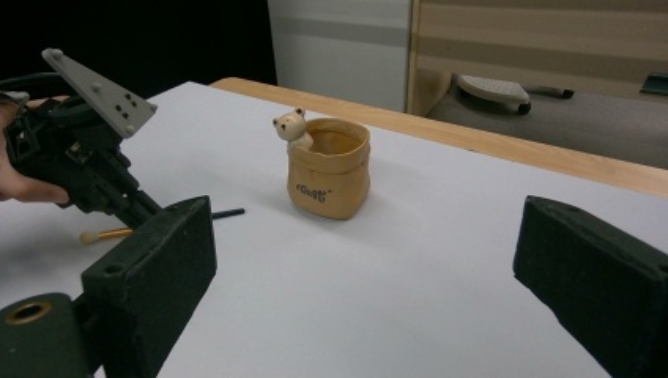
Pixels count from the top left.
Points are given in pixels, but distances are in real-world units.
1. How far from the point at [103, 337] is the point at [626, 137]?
Around 201.2 cm, point to point.
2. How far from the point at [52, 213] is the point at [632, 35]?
Around 152.0 cm, point to point.
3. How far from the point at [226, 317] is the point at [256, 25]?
Around 156.7 cm, point to point.
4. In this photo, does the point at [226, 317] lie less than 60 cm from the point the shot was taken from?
Yes.
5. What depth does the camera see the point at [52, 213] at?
Looks like 37.6 cm.
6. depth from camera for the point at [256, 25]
Maybe 155.6 cm.
